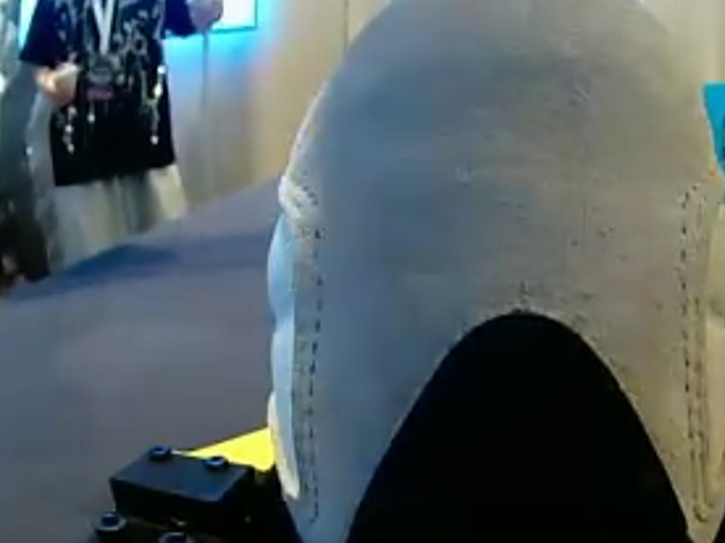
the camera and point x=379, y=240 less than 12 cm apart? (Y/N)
Y
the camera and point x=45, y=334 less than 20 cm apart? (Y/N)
N
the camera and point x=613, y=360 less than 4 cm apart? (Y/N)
N
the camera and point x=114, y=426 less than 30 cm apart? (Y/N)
Y
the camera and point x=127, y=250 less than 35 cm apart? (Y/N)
N
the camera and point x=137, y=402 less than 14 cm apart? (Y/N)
N
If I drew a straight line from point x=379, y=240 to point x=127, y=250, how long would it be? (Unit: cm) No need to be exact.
about 44 cm
